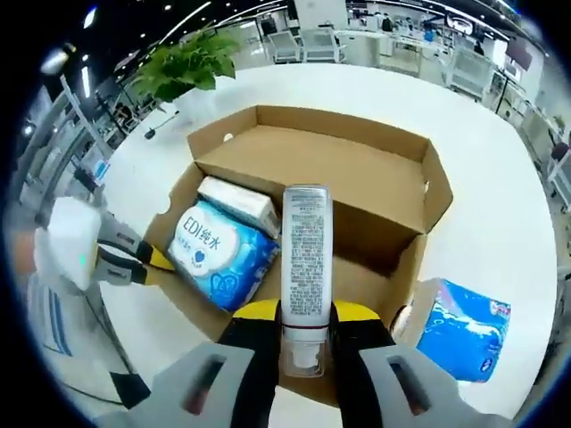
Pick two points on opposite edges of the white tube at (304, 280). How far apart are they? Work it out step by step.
Real size ≈ 2.7 cm
Endpoints: (282, 280), (331, 281)
Apparent size = √((331 - 282)² + (281 - 280)²) = 49 px
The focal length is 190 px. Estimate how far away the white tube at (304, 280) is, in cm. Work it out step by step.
Distance = focal length · real size / apparent size = 190 · 2.7 / 49 = 10.5 cm
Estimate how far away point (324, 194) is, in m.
0.10
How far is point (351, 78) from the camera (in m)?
0.51
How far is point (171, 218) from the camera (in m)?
0.22
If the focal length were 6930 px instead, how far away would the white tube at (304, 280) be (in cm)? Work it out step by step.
Distance = focal length · real size / apparent size = 6930 · 2.7 / 49 = 381.9 cm
